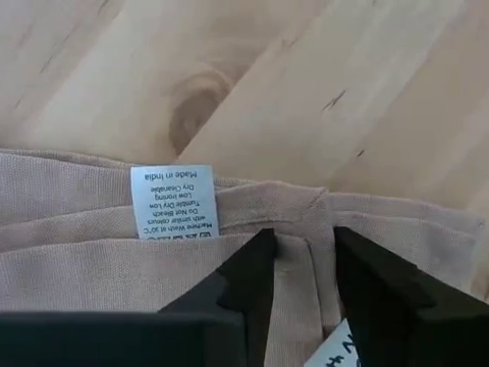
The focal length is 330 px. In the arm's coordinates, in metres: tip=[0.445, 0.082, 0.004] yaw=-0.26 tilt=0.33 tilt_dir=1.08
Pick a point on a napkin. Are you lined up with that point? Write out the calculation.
Napkin: at (304, 237)
Going straight down, the gripper lands at: (303, 244)
Error right in the image ≈ 0.000 m
Error up in the image ≈ 0.003 m
Image right, in the arm's axes = (cos(yaw), sin(yaw)) = (cos(-0.26), sin(-0.26)) = (0.966, -0.257)
Image up, in the arm's axes = (-sin(yaw), cos(yaw)) = (0.257, 0.966)
Move = error right × image right + error up × image up = 0.000 × (0.966, -0.257) + 0.003 × (0.257, 0.966) = (0.001, 0.003) m
Goal = tip + move = (0.445, 0.082) + (0.001, 0.003) = (0.446, 0.085) m
Distance to move = √(0.001² + 0.003²) = 0.003 m
Lined up (within 0.02 m)? 0.003 < 0.02, so yes
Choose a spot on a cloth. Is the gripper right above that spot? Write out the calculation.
Cloth: at (98, 254)
Going straight down, the gripper lands at: (303, 244)
Error right in the image ≈ -0.069 m
Error up in the image ≈ -0.003 m
Image right, in the arm's axes = (cos(yaw), sin(yaw)) = (cos(-0.26), sin(-0.26)) = (0.966, -0.257)
Image up, in the arm's axes = (-sin(yaw), cos(yaw)) = (0.257, 0.966)
Move = error right × image right + error up × image up = -0.069 × (0.966, -0.257) + (-0.003) × (0.257, 0.966) = (-0.067, 0.015) m
Goal = tip + move = (0.445, 0.082) + (-0.067, 0.015) = (0.378, 0.097) m
Distance to move = √((-0.067)² + 0.015²) = 0.069 m
Lined up (within 0.02 m)? 0.069 ≥ 0.02, so no
